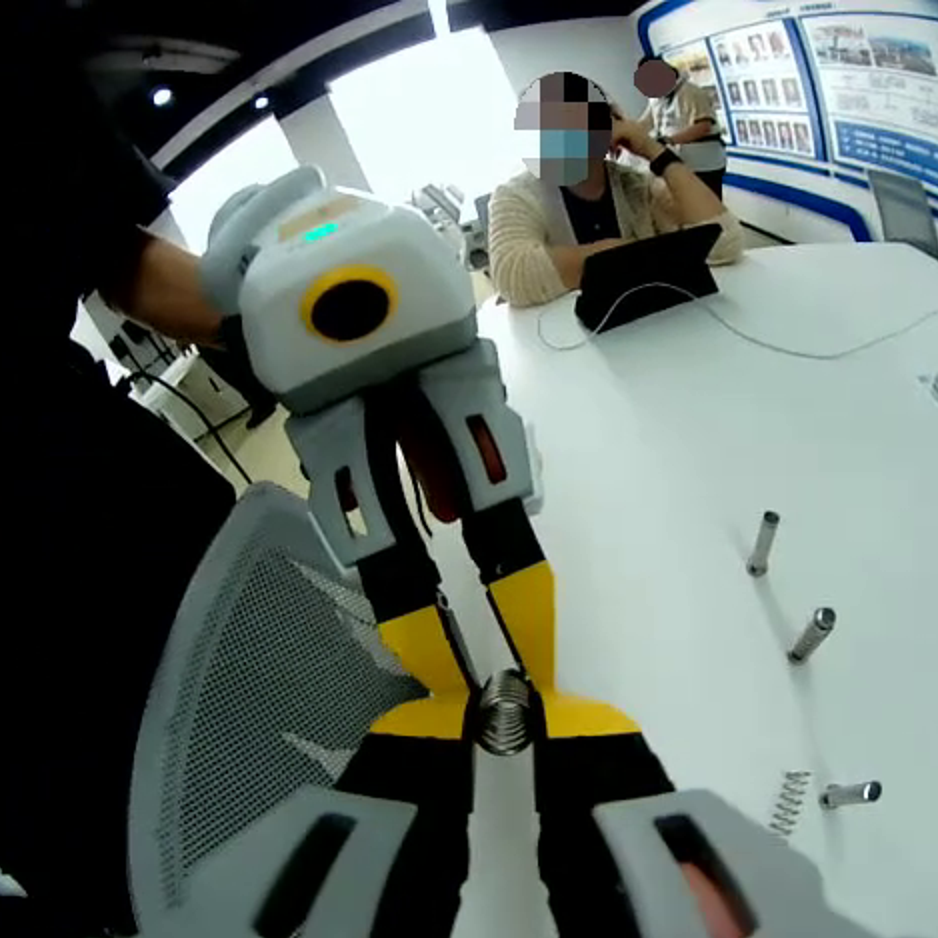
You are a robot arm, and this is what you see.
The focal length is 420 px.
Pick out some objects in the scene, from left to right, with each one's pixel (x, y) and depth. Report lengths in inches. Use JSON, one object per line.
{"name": "gray mesh chair", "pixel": [275, 667], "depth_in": 9.3}
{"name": "black tablet", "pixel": [627, 283], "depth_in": 19.5}
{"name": "metal pin", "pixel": [757, 565], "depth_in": 9.8}
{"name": "metal pin", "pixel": [823, 621], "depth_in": 6.6}

